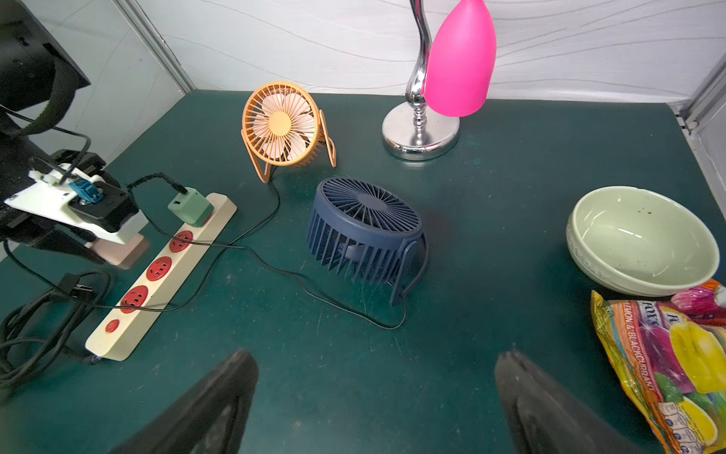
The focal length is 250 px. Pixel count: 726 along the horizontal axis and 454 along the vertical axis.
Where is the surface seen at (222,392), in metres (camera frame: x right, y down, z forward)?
(-0.049, 0.052, 0.083)

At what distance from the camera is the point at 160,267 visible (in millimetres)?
375

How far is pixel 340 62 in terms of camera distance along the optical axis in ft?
1.916

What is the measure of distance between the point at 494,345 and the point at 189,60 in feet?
3.126

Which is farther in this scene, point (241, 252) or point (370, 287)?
point (241, 252)

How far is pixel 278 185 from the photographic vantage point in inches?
19.05

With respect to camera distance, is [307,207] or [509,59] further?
[509,59]

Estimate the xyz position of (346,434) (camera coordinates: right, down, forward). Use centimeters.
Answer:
(-2.6, 20.3, 25.9)

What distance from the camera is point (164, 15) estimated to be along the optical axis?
0.630 m

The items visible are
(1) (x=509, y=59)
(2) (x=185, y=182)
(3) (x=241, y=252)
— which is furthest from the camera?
(2) (x=185, y=182)

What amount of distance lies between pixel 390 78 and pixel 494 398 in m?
0.572

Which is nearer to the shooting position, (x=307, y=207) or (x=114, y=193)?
(x=114, y=193)

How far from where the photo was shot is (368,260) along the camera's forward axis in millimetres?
263

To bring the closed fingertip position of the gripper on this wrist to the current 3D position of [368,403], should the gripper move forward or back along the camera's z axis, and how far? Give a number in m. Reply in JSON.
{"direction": "forward", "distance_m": 0.176}

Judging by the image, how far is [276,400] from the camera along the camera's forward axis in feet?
0.938

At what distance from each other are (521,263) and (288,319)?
12.19 inches

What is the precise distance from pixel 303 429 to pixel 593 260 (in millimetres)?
338

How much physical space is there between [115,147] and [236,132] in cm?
34.2

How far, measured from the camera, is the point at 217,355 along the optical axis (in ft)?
1.058

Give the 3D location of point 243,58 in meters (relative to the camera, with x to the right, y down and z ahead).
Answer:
(-0.329, -0.390, 0.651)

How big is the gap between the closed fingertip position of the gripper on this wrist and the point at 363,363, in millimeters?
223

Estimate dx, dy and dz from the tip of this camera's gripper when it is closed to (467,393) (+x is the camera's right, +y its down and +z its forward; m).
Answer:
(0.098, 0.115, 0.168)

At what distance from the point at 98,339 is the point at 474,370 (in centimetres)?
46.8

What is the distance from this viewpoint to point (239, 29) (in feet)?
1.955

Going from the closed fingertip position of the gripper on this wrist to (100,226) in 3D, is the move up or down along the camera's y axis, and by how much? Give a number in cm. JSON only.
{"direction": "up", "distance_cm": 4.7}

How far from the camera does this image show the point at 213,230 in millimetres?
421

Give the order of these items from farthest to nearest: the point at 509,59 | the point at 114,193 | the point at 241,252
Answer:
the point at 509,59
the point at 241,252
the point at 114,193
